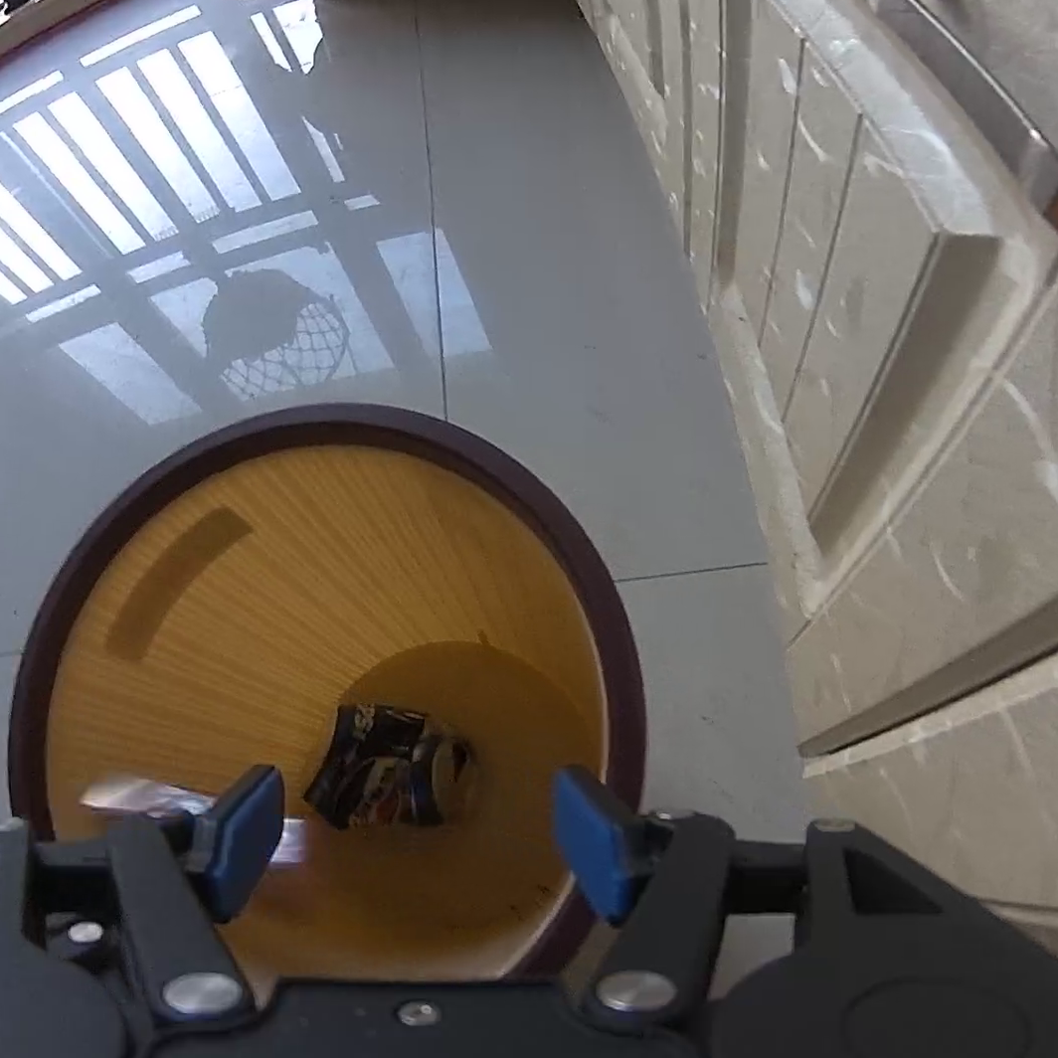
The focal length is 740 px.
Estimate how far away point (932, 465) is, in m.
0.172
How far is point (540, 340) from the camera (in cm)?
56.7
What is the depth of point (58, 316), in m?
0.760
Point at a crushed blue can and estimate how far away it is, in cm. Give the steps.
Position in the image: (396, 784)
Endpoints: (326, 750), (450, 799)
Size in the image = √((450 - 326)² + (799 - 750)²) = 133 px
True size ≈ 8.5 cm
Distance from the camera = focal length × true size / size in the image = 740 × 8.5 / 133 = 47.3 cm
